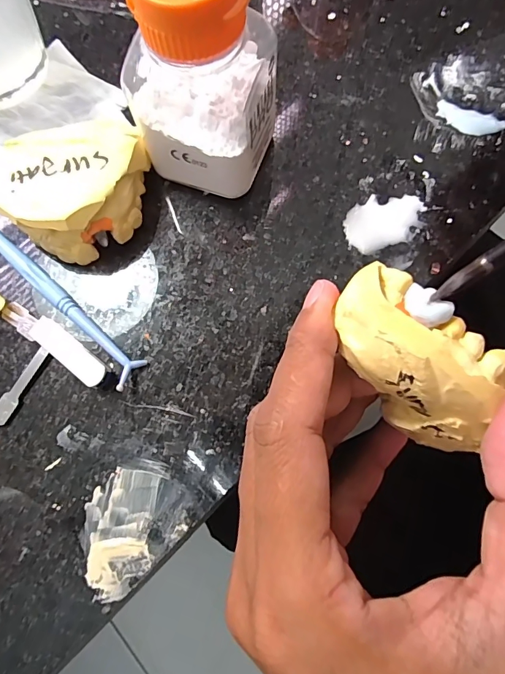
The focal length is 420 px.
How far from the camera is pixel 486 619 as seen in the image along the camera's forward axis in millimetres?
102

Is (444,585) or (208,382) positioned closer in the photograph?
(444,585)

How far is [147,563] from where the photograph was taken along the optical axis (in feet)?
0.431

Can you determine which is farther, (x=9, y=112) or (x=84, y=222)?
(x=9, y=112)

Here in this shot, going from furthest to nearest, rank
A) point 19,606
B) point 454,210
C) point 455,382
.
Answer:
point 454,210 > point 19,606 > point 455,382

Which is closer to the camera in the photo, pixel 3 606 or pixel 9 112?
pixel 3 606

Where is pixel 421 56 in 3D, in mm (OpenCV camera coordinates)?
(73, -122, 176)

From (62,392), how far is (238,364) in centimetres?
6.1

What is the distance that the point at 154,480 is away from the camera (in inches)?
5.41

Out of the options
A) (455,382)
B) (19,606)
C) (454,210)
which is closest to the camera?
(455,382)

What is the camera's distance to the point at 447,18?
18.0cm

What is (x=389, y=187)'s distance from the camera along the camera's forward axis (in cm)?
16.1

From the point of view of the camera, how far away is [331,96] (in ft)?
0.566

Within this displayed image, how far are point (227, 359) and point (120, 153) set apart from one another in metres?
0.082

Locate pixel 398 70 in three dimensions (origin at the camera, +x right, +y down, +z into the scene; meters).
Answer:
(0.062, -0.114, 0.174)

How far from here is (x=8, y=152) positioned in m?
0.144

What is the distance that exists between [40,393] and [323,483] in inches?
3.95

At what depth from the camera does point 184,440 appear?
0.140m

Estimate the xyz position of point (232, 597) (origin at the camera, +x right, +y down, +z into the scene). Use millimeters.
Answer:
(-6, 71, 120)

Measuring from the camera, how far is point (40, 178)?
0.139 metres

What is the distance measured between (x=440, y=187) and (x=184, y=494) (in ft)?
0.474

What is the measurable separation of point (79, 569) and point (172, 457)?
41 mm

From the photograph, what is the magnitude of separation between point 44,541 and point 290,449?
88mm
